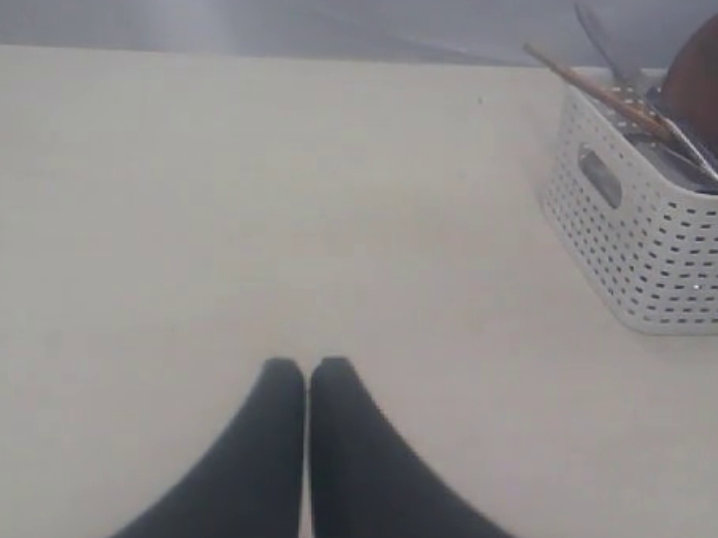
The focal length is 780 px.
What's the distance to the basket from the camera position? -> 38.7 cm
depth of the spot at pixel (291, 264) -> 43.6 cm
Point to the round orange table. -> not found
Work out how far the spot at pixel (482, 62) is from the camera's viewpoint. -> 71.7 cm
